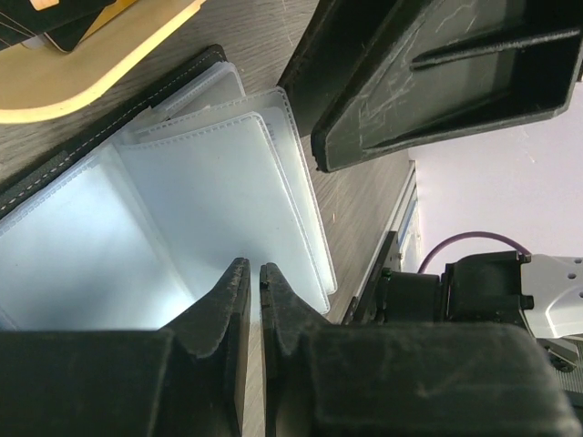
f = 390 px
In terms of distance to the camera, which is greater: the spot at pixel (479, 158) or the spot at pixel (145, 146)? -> The spot at pixel (479, 158) sits farther back.
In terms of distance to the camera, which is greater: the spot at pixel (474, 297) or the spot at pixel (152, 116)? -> The spot at pixel (474, 297) sits farther back.
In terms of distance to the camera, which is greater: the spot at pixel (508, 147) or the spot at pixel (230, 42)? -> The spot at pixel (508, 147) sits farther back.
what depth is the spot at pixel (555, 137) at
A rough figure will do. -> Estimated at 60 centimeters.
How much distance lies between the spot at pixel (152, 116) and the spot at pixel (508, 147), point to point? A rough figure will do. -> About 62 centimeters, straight-line.
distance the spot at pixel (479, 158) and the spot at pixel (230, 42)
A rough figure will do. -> Roughly 56 centimeters in a straight line.
